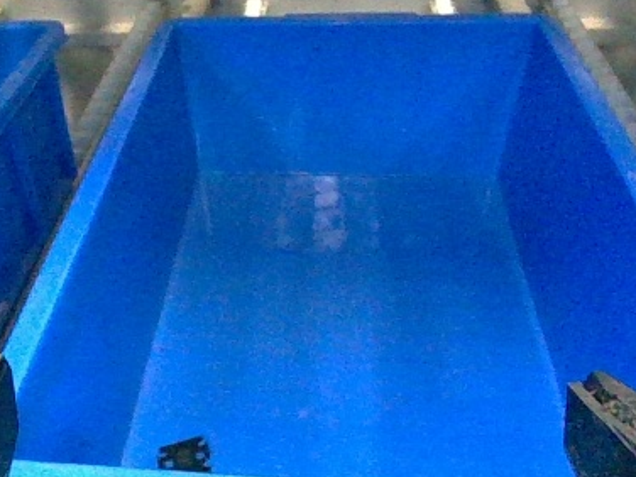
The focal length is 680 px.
Judging by eye, the point at (312, 459) is 48 cm from the camera.
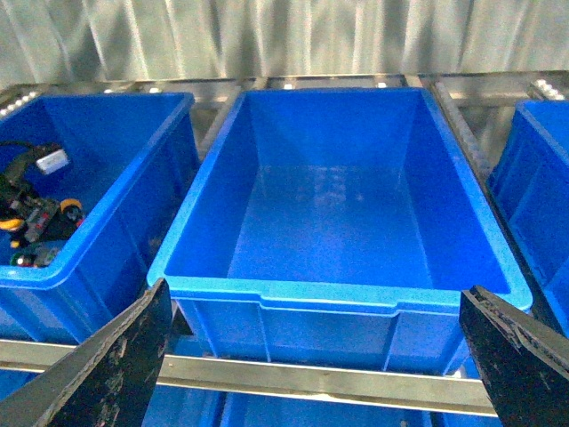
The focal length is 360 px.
Judging by eye, the empty box at (400, 298) is 31 cm from the camera.
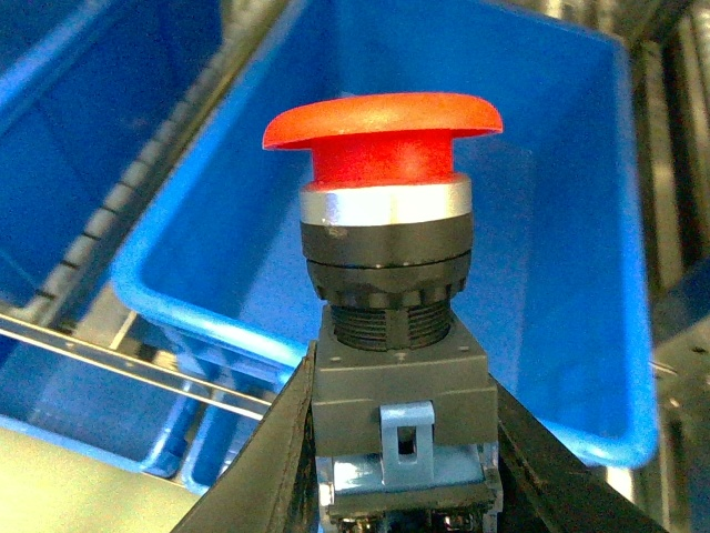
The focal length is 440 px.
Judging by eye, the box at (201, 314) is 24 cm from the camera.
